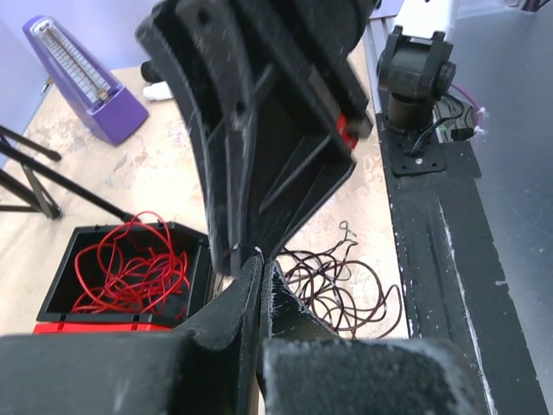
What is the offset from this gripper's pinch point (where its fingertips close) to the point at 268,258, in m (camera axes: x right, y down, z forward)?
(0.002, -0.002, 0.007)

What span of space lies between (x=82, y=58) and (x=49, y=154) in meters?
0.187

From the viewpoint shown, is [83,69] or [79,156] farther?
[79,156]

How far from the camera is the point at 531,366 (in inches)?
12.85

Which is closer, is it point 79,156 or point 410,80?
point 410,80

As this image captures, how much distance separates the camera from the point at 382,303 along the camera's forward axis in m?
0.390

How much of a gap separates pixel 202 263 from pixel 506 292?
348 millimetres

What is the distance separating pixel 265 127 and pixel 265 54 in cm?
2.9

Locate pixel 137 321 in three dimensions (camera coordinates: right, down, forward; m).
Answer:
(-0.151, 0.116, 0.350)

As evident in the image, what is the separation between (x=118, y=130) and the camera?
0.602m

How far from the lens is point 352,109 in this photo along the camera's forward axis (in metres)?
0.156

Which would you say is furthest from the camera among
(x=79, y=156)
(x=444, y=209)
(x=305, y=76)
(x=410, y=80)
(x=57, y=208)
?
(x=79, y=156)

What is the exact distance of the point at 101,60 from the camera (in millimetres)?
765

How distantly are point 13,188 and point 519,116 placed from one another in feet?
2.391

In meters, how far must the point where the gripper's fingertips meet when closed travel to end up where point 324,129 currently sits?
0.066

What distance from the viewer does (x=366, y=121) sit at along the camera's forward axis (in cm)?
16.0

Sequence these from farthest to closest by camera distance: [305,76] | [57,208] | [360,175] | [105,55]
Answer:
[105,55], [57,208], [360,175], [305,76]

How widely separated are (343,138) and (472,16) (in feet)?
2.126

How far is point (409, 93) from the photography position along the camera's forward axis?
417 mm

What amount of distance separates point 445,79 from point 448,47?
0.036 m

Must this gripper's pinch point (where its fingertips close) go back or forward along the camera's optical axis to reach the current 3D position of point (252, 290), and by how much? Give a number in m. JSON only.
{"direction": "back", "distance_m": 0.045}

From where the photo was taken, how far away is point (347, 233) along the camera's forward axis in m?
0.444

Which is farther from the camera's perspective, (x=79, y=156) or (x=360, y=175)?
(x=79, y=156)

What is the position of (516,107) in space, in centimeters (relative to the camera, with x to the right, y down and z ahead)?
(34.5, -15.1, 49.0)

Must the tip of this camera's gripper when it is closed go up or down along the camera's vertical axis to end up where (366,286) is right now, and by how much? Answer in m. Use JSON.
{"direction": "down", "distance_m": 0.067}

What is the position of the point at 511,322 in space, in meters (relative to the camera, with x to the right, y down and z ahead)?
(0.240, 0.118, 0.349)

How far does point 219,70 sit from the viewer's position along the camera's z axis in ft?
0.408
